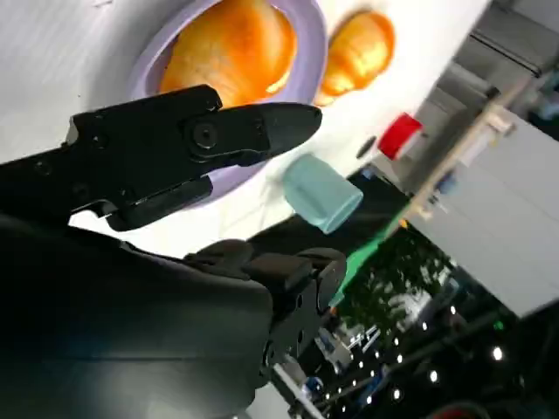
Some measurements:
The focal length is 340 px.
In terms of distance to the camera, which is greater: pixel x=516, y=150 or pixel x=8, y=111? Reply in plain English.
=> Given pixel x=516, y=150 and pixel x=8, y=111, the farther one from the lens is pixel x=516, y=150.
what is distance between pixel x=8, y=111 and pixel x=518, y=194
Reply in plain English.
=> From pixel x=8, y=111 to pixel x=518, y=194 it is 98.9 inches.
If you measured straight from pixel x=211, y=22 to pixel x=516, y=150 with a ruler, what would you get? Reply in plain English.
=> From pixel x=211, y=22 to pixel x=516, y=150 it is 93.2 inches.
